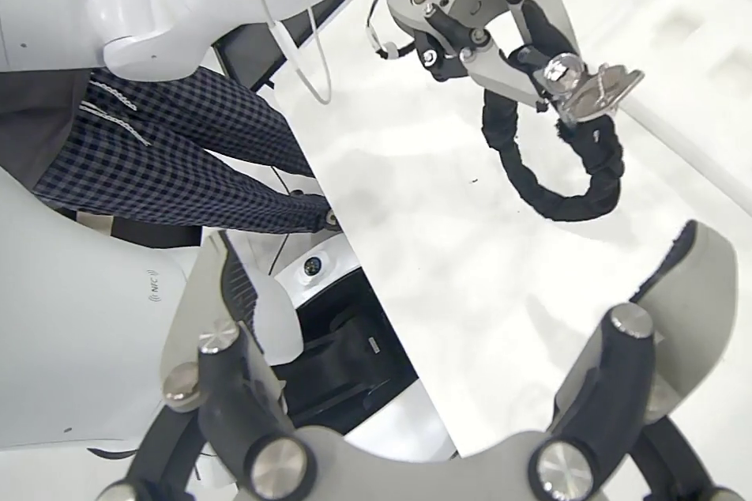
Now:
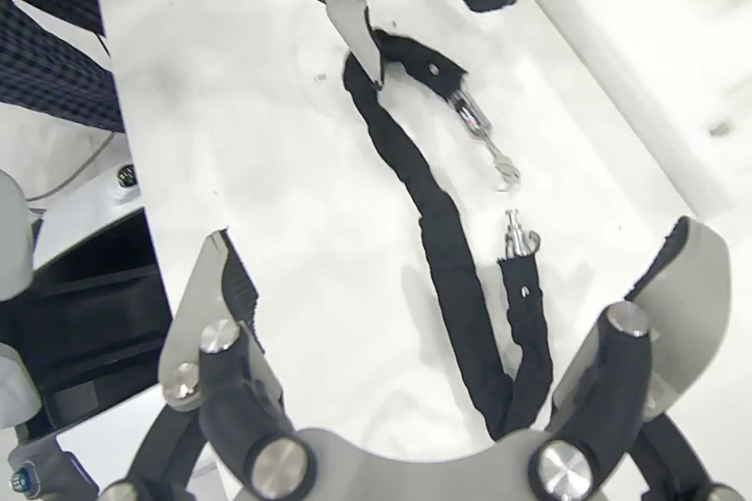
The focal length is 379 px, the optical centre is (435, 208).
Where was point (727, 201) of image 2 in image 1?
out of view
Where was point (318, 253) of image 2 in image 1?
[501, 297]
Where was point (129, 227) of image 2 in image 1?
[315, 305]
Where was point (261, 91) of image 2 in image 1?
[437, 196]
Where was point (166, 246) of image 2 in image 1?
[394, 309]
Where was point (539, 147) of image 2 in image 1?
[639, 201]
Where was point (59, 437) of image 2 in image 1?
hidden
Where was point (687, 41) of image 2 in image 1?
[729, 113]
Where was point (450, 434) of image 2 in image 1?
hidden
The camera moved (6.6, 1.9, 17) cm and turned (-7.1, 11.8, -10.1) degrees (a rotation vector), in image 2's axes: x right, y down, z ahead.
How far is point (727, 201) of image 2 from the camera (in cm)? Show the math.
Match in image 1: out of view, so can't triangulate
Depth ~ 22.8 cm
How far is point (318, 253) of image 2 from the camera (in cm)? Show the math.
Match in image 1: (501, 297)
Lens distortion: small
With the camera's turn undone = (501, 297) rotated by (7.1, -11.8, 10.1) degrees = (410, 251)
Shift in x = 410 - 318 = 92 px
Pixels from centre = 410 - 435 = -25 px
Depth = (focal length * move right - pixels from centre * move ahead) / shift = (379 * 6.6 - (-25) * 17) / 92 = (2501.4 - (-425)) / 92 = 2926.4 / 92 = 31.8 cm
